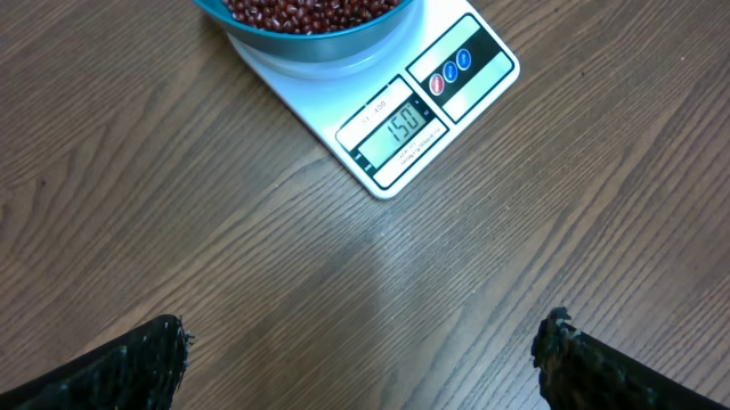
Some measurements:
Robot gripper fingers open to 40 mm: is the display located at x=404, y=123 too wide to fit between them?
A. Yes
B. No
B
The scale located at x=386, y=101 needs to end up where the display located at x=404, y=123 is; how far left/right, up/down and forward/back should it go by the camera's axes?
Right 13 mm, then down 15 mm, then forward 1 mm
